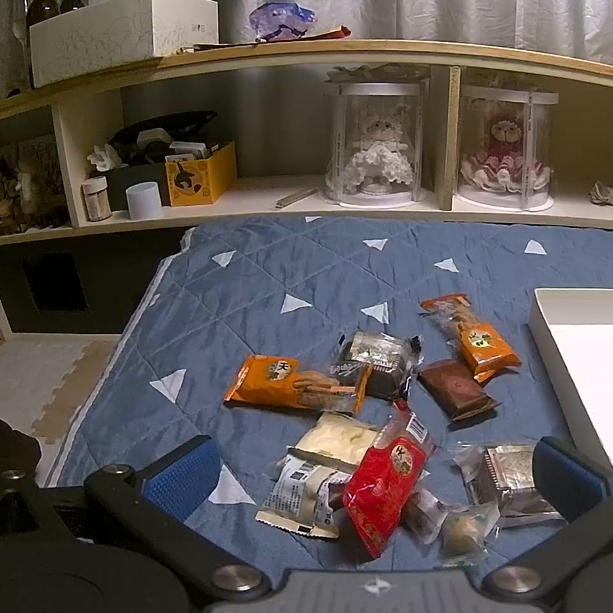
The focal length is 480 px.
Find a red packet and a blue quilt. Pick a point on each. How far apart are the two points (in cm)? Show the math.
Red packet: at (378, 489), depth ≈ 31.4 cm
Blue quilt: at (280, 286), depth ≈ 59.0 cm
Difference in the image plane ≈ 20.5 cm
Depth difference = 59.0 − 31.4 = 27.6 cm
Straight-line distance = √(difference in the image plane² + depth difference²) = √(20.5² + 27.6²) = 34.4 cm
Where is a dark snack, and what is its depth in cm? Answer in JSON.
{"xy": [449, 380], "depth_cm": 46.9}
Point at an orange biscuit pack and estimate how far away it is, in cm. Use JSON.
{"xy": [485, 352], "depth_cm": 48.4}
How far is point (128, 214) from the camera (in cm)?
80.7
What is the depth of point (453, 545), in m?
0.319
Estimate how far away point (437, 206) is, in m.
0.803
